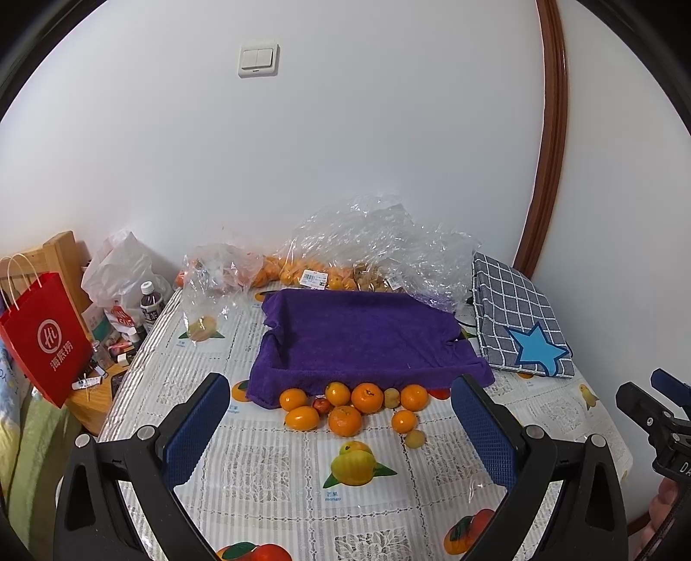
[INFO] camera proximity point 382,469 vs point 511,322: point 382,469
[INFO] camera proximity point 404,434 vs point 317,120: point 404,434
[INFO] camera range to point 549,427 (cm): 29.9
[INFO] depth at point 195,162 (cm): 50.7
